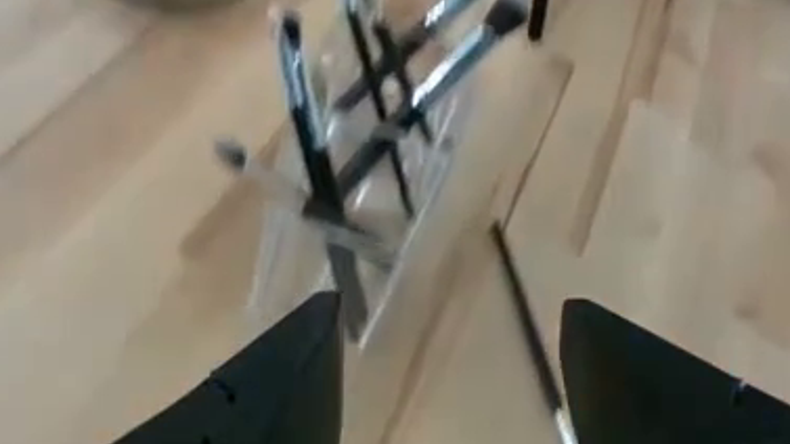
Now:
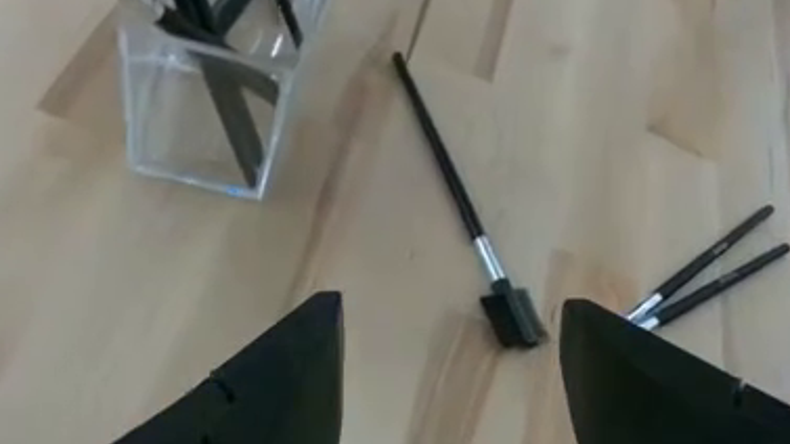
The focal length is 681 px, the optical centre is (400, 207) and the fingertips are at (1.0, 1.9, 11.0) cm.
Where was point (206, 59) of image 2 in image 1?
[329, 232]
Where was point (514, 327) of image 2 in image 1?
out of view
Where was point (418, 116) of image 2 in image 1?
[510, 283]
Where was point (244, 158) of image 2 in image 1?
[350, 316]
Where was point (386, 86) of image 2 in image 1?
[484, 252]
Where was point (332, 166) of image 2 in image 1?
[429, 322]
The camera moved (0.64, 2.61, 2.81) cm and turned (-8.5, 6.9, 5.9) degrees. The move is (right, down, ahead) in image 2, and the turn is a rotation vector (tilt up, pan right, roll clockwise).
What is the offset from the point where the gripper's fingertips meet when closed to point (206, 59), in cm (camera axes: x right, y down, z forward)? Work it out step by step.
In image 1: (329, 232)
Lens distortion: small
Without the rotation = (329, 232) rotated by (8.5, -6.9, -5.9) degrees = (242, 142)
Disparity in y = 142 - 59 = 83 px
Pixels from centre = 142 - 207 = -65 px
Depth = (focal length * move down - pixels from centre * move ahead) / disparity = (681 * 2.61 - (-65) * 2.81) / 83 = (1777.41 - (-182.65)) / 83 = 1960.06 / 83 = 23.6 cm
Right of the camera = (x - centre x) * depth / focal length = (206 - 400) * 23.6 / 681 = -6.7 cm
Down from the camera = (y - centre y) * depth / focal length = (59 - 207) * 23.6 / 681 = -5.1 cm
From the fingertips = (right, down, depth) - fingertips = (-6.7, -5.1, 23.6) - (1.0, 1.9, 11.0) = (-7.7, -7.0, 12.6) cm
If I closed now, would that point be between the fingertips? no
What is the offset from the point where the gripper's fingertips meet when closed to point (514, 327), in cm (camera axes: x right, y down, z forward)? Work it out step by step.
In image 1: out of view, so can't triangulate
Depth: about 27.1 cm
Right of the camera = (x - centre x) * depth / focal length = (514 - 400) * 27.1 / 681 = 4.5 cm
Down from the camera = (y - centre y) * depth / focal length = (327 - 207) * 27.1 / 681 = 4.8 cm
From the fingertips = (right, down, depth) - fingertips = (4.5, 4.8, 27.1) - (1.0, 1.9, 11.0) = (3.5, 2.9, 16.1) cm
If I closed now, would that point be between the fingertips? no
